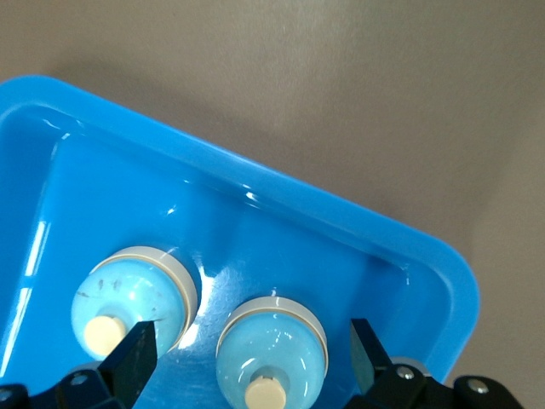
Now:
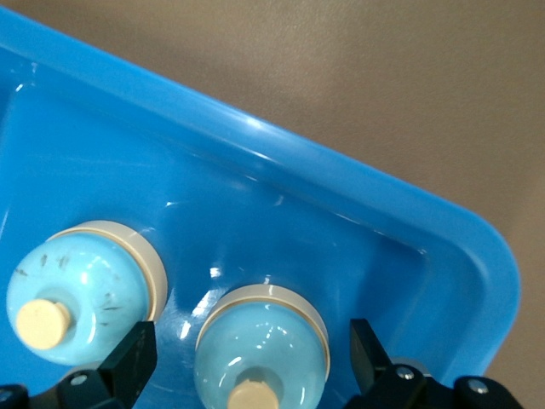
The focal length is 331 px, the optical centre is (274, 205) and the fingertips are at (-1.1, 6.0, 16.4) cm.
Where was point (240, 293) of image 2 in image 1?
[252, 304]
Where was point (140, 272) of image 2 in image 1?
[176, 288]
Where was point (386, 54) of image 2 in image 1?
[371, 105]
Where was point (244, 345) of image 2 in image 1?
[257, 348]
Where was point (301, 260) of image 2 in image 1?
[302, 275]
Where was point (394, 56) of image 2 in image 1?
[378, 107]
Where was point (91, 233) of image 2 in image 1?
[134, 258]
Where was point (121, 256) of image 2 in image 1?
[160, 275]
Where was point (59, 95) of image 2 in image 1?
[96, 141]
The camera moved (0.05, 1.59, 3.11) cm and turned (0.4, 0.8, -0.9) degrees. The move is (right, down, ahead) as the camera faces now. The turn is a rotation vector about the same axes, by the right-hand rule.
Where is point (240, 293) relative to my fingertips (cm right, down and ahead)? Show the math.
Match in image 1: (252, 304)
Lens distortion: small
Corrected for the turn = (252, 304) rotated by (-0.4, -0.8, 0.9) degrees = (246, 306)
Shift in y = 306 - 293 = 13 px
Pixels from centre = 306 - 205 = 101 px
Depth = (focal length * move down - pixels from centre * move ahead) / shift = (331 * 1.59 - 101 * 3.11) / 13 = (526.29 - 314.11) / 13 = 212.18 / 13 = 16.3 cm
Right of the camera = (x - centre x) * depth / focal length = (240 - 274) * 16.3 / 331 = -1.7 cm
Down from the camera = (y - centre y) * depth / focal length = (293 - 205) * 16.3 / 331 = 4.3 cm
Offset = (right, down, depth) - fingertips = (-1.7, 4.3, 16.3) - (-1.1, 6.0, 16.4) = (-0.6, -1.7, -0.1) cm
Would the fingertips close on that exact spot? maybe
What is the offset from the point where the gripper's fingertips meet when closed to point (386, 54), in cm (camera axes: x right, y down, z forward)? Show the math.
Match in image 1: (371, 105)
Lens distortion: small
Corrected for the turn = (371, 105) rotated by (-0.4, -0.8, 0.9) degrees = (367, 109)
Shift in y = 109 - 54 = 55 px
Pixels from centre = 109 - 205 = -96 px
Depth = (focal length * move down - pixels from centre * move ahead) / shift = (331 * 1.59 - (-96) * 3.11) / 55 = (526.29 - (-298.56)) / 55 = 824.85 / 55 = 15.0 cm
Right of the camera ≈ 5.1 cm
Down from the camera ≈ -7.0 cm
Offset = (right, down, depth) - fingertips = (5.1, -7.0, 15.0) - (-1.1, 6.0, 16.4) = (6.2, -13.0, -1.4) cm
Would the fingertips close on that exact spot? no
